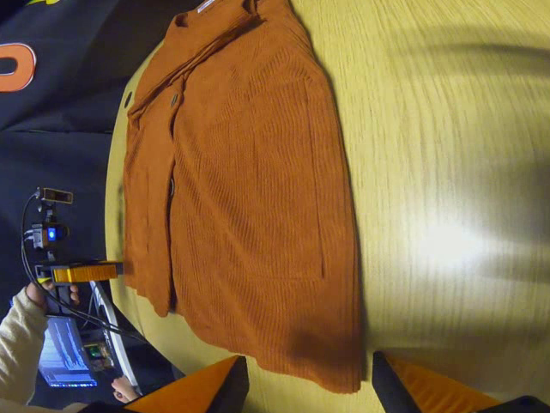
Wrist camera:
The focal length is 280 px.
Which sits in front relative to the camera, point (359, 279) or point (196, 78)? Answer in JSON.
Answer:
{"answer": "point (359, 279)"}
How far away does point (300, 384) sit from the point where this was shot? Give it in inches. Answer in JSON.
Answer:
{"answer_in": 6.1}
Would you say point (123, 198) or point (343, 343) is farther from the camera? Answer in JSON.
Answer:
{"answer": "point (123, 198)"}
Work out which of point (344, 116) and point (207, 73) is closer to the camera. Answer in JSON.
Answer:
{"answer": "point (344, 116)"}
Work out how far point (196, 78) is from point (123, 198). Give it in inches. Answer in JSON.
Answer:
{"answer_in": 13.6}
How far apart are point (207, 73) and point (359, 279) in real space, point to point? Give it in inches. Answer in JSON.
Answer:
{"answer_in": 11.1}
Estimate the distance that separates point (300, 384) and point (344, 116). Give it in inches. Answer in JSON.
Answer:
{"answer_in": 7.9}
